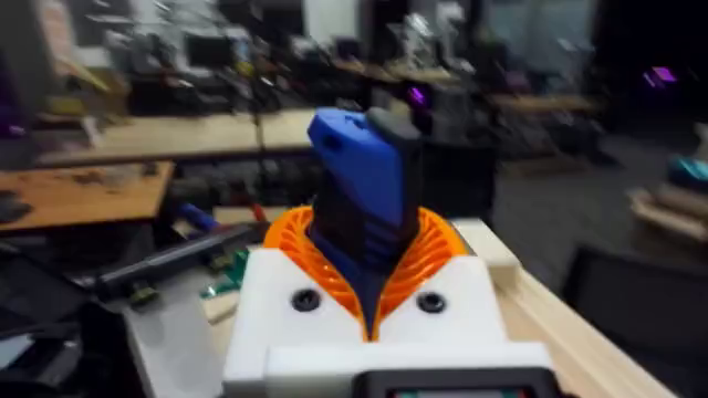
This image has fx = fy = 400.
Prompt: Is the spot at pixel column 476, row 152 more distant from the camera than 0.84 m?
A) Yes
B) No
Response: A

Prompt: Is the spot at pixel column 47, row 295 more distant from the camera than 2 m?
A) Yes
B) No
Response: B

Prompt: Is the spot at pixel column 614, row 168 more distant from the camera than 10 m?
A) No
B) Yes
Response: A

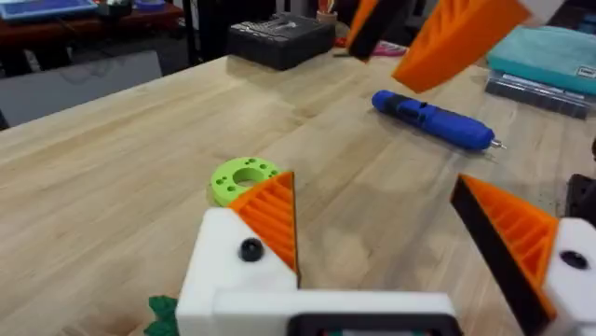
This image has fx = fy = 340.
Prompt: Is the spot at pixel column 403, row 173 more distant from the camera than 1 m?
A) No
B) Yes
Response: A

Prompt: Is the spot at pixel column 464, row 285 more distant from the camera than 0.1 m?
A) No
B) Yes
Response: B

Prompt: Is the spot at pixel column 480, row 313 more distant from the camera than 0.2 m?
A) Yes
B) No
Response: A

